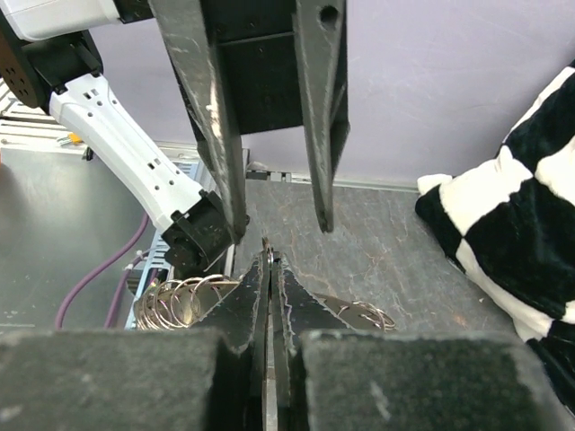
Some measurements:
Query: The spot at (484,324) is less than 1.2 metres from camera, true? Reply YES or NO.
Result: YES
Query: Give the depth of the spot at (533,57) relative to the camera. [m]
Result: 0.64
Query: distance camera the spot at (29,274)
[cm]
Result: 53
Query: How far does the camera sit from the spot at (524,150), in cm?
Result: 56
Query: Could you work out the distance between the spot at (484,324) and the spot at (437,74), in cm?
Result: 41
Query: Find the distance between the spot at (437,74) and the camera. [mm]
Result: 663
